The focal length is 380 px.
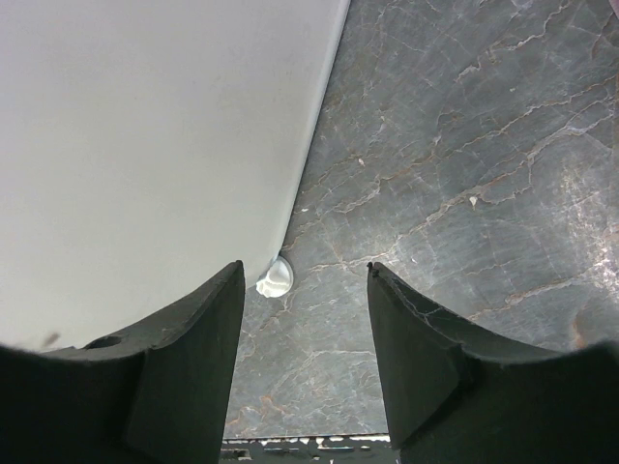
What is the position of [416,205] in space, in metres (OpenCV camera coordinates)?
(0.072, -0.019, 0.256)

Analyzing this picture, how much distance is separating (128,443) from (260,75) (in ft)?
0.615

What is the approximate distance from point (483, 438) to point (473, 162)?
203mm

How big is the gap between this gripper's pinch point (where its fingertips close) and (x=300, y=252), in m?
0.158

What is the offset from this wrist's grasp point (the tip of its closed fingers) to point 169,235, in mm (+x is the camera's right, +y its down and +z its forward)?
(-70, -16, 44)

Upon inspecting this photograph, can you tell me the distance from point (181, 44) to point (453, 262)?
0.201 m

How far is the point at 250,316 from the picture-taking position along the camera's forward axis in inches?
13.60

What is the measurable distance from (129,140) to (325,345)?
0.729ft

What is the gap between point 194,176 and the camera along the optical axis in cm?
19.3

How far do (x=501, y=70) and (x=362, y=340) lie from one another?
0.206 metres

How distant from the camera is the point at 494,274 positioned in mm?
238

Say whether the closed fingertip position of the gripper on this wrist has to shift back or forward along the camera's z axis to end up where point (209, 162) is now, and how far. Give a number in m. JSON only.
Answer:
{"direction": "forward", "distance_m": 0.048}

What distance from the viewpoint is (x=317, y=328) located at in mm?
311

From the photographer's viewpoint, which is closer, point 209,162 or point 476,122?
point 209,162

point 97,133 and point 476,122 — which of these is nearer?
point 97,133

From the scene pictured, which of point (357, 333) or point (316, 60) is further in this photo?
point (357, 333)

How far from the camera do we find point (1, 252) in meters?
0.128

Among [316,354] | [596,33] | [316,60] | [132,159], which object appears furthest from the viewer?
[316,354]

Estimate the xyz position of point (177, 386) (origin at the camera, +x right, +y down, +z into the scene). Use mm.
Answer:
(-26, 31, 75)

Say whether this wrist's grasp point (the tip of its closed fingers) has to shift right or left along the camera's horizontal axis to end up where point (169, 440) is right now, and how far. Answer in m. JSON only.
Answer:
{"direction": "left", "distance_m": 0.026}

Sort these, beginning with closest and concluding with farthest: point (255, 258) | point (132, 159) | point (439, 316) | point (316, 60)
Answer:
1. point (439, 316)
2. point (132, 159)
3. point (316, 60)
4. point (255, 258)

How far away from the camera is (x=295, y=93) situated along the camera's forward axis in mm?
239

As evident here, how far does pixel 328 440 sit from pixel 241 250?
7.51 inches

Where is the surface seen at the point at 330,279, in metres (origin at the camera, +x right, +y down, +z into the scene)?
(0.016, 0.037, 0.298)

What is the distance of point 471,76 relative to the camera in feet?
0.742

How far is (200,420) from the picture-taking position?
0.298 feet

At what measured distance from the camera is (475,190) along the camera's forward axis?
0.774ft
